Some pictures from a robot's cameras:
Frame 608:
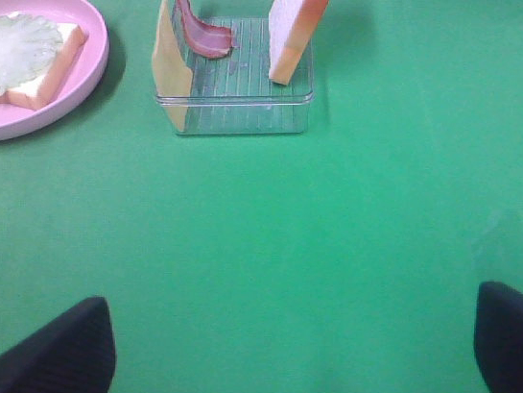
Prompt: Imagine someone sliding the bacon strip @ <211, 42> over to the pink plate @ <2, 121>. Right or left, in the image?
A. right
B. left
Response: B.

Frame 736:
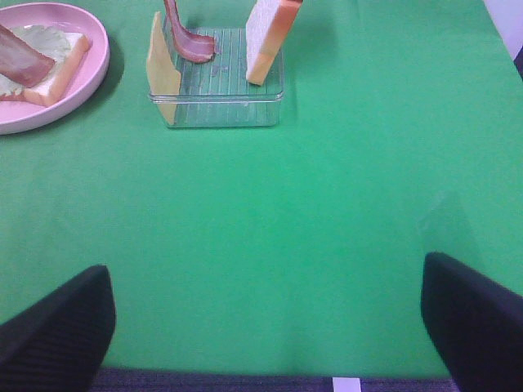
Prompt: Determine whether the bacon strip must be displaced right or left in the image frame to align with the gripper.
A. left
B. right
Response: B.

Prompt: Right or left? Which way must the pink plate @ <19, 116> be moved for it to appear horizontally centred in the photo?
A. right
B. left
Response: A.

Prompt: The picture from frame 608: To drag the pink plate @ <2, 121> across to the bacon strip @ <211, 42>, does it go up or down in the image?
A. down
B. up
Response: B.

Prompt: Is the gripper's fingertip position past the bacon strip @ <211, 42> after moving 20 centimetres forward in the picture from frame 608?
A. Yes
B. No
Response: B.

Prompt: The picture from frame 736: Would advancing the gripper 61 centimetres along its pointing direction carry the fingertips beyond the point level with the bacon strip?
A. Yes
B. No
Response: A.

